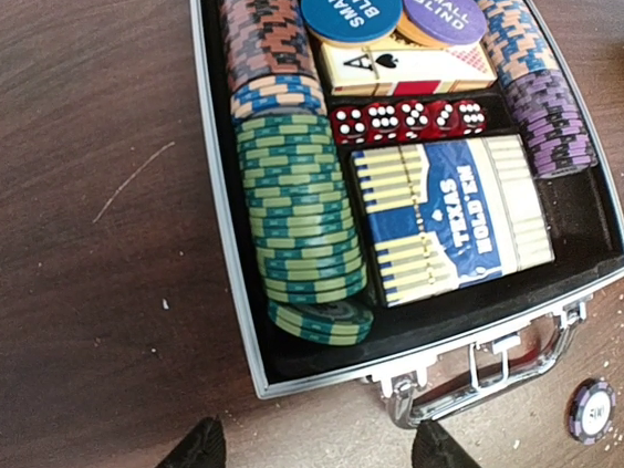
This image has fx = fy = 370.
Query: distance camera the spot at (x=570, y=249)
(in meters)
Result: 0.173 meters
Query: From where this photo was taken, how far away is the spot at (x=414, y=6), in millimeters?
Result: 159 millimeters
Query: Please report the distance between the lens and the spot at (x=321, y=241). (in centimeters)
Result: 12.6 centimeters
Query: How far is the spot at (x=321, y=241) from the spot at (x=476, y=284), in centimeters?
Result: 7.9 centimeters
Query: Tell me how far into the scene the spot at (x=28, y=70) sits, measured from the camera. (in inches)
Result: 6.7 inches
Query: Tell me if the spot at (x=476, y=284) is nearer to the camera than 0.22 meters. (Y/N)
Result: Y
